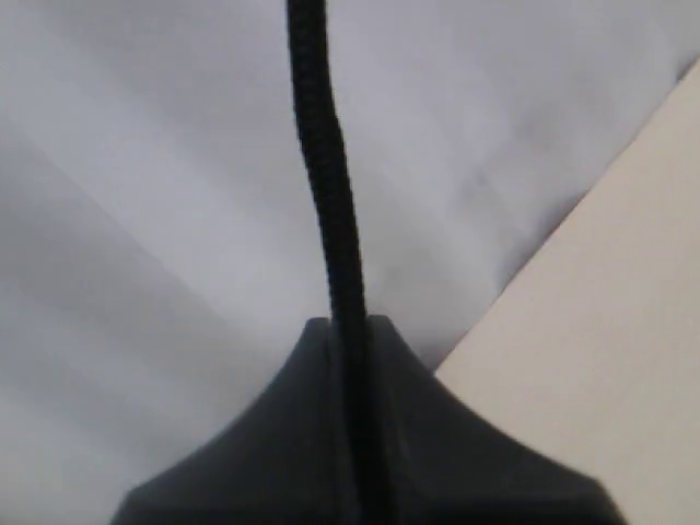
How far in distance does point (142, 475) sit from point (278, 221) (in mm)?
215

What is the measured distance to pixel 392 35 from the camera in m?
0.396

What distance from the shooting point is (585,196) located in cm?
55.6

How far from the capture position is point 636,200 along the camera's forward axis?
0.533 meters

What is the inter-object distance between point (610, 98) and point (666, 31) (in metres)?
0.092

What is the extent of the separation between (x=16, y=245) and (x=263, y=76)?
0.583 feet

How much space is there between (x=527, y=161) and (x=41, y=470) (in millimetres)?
458

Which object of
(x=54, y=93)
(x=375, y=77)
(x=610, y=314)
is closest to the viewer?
(x=54, y=93)

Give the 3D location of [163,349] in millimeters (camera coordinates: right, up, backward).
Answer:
(-130, -78, -381)

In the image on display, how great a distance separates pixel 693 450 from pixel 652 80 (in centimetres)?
36.4

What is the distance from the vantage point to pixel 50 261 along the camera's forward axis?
32.5cm

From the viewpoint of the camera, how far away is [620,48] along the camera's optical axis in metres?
0.515

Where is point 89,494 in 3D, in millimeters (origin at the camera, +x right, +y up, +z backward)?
(-186, -184, -390)

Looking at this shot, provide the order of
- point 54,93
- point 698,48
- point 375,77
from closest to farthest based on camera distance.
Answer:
point 54,93, point 375,77, point 698,48

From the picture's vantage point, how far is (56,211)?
1.041ft

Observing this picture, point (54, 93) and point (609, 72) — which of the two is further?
point (609, 72)

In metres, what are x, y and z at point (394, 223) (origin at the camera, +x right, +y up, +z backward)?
(0.039, 0.012, -0.449)

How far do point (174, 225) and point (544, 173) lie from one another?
13.61 inches

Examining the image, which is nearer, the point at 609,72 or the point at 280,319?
the point at 280,319

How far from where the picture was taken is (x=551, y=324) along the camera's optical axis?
1.627 feet

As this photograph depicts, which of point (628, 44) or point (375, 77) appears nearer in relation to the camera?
point (375, 77)

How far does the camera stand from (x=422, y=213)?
46.1cm

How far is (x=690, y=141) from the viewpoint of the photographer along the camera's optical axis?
53.5cm
